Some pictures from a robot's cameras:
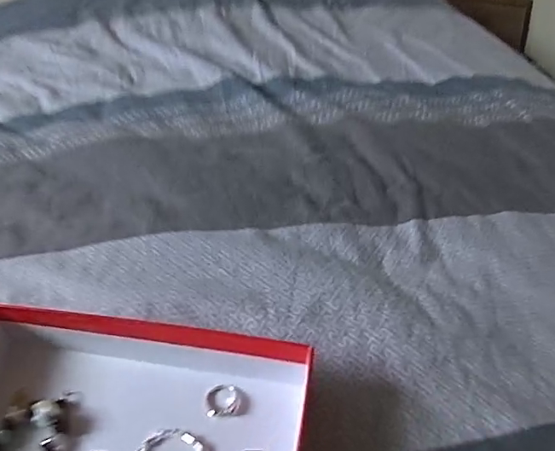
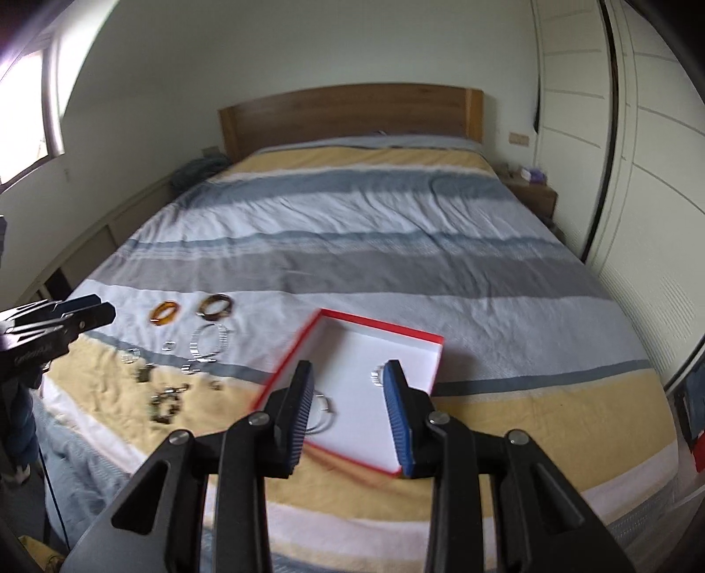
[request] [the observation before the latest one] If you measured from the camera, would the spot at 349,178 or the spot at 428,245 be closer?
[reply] The spot at 428,245.
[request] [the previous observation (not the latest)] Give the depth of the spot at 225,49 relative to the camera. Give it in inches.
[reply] ~26.4 in.
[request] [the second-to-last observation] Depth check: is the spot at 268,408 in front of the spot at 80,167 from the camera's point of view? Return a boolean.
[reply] True
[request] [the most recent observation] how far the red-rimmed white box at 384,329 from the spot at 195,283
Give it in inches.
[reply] ~18.9 in.
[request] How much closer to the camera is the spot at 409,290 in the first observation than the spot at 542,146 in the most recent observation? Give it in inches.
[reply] 39.7 in.
